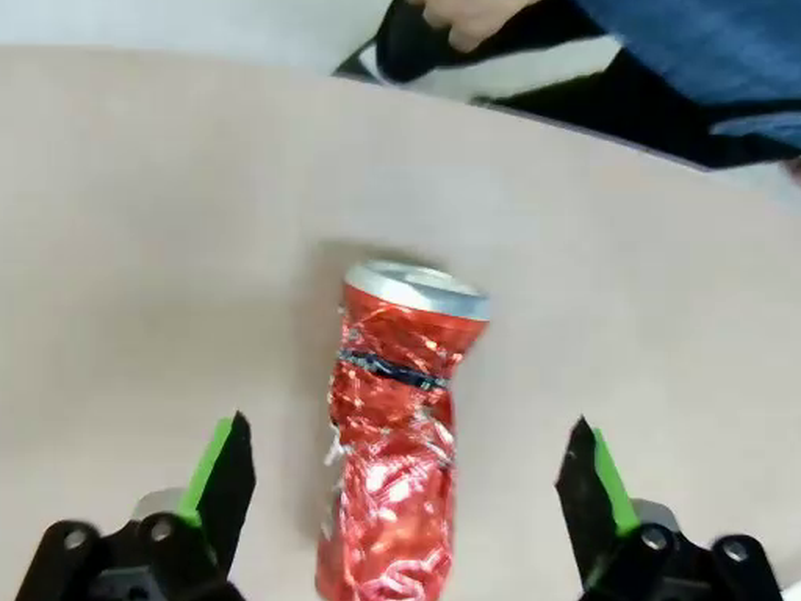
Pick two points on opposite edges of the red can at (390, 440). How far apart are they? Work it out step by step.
True size ≈ 4.0 cm
Edge pixels: (336, 433), (454, 449)
Size in the image = √((454 - 336)² + (449 - 433)²) = 119 px
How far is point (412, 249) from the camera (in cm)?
20.9
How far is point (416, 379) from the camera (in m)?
0.171
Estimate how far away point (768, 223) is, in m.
0.260
